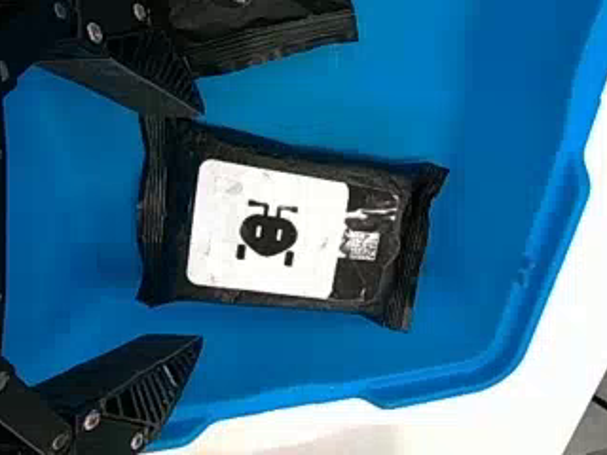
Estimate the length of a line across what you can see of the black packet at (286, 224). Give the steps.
Physical size ≈ 13.9 cm
Edge pixels: (138, 210), (427, 238)
Size in pixels = sqrt((427 - 138)^2 + (238 - 210)^2) = 290 px
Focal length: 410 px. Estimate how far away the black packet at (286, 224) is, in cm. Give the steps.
Distance = focal length * physical size / size in pixels = 410 * 13.9 / 290 = 19.7 cm
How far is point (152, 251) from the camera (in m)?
0.193
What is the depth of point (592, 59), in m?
0.146
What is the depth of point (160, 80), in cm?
13.9
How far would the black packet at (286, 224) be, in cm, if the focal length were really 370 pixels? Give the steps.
Distance = focal length * physical size / size in pixels = 370 * 13.9 / 290 = 17.7 cm
